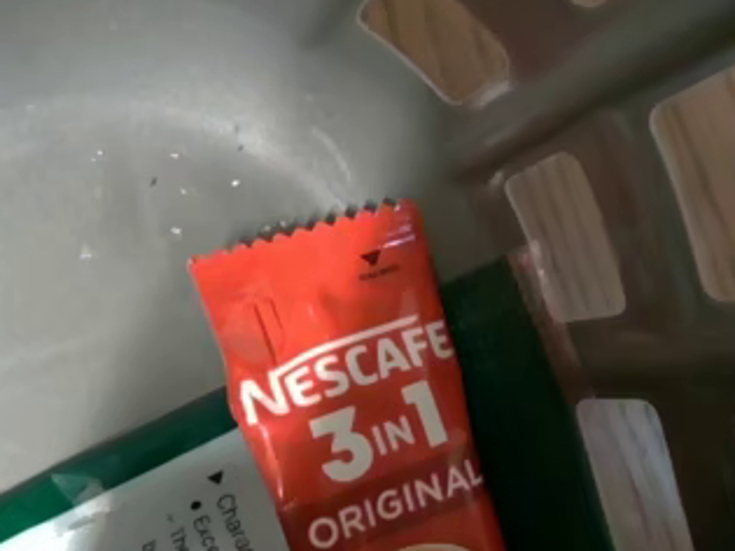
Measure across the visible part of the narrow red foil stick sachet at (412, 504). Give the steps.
True size ≈ 2.6 cm
Edges: (289, 539), (482, 485)
Size in the image = √((482 − 289)² + (539 − 485)²) = 200 px
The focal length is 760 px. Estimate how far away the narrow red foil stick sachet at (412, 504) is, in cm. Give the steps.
Distance from the camera = focal length × true size / size in the image = 760 × 2.6 / 200 = 9.9 cm
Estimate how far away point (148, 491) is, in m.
0.096
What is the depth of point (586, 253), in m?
0.088
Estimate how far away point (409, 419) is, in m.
0.096
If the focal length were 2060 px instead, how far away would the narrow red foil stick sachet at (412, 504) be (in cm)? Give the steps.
Distance from the camera = focal length × true size / size in the image = 2060 × 2.6 / 200 = 26.8 cm
